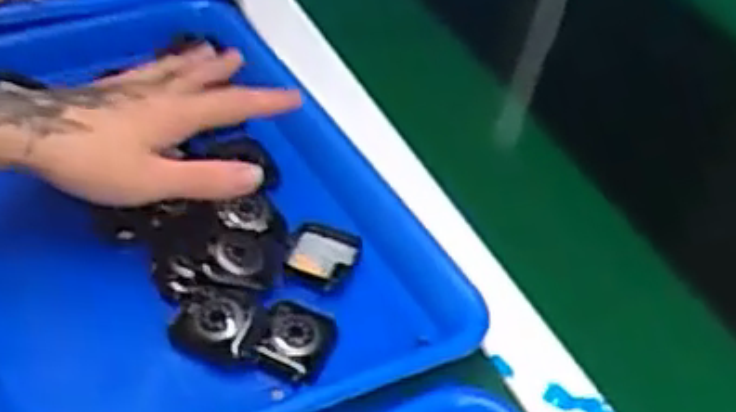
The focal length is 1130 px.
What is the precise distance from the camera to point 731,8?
0.998 m

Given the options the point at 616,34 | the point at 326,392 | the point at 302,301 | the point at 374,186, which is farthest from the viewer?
the point at 616,34

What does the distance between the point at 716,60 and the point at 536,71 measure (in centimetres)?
17.3

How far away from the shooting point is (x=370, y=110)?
2.532 feet

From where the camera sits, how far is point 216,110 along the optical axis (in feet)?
1.956

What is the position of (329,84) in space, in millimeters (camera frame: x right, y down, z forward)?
(-27, -84, 787)

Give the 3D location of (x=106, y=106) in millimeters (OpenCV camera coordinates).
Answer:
(-131, -50, 561)

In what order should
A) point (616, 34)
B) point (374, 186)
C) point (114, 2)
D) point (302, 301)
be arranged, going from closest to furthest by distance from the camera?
point (302, 301), point (374, 186), point (114, 2), point (616, 34)

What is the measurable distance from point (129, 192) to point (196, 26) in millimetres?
194

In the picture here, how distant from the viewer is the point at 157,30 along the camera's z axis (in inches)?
28.20

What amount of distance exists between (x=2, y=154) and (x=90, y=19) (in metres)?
0.192

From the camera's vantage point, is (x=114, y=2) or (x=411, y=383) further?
(x=114, y=2)

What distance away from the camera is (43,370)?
52.8 cm

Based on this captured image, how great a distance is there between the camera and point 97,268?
22.75 inches

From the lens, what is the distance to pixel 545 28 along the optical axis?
1.110 metres

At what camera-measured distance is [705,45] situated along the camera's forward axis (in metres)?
1.067

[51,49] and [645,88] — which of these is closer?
[51,49]

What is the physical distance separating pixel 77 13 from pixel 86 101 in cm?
16.1

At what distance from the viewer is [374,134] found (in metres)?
0.759

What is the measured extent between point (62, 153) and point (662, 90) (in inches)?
29.83

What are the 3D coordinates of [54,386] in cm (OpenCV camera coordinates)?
(-14.8, 8.5, 52.4)

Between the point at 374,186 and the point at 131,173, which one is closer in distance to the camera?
the point at 131,173

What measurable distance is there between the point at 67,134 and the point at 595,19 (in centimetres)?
66.4
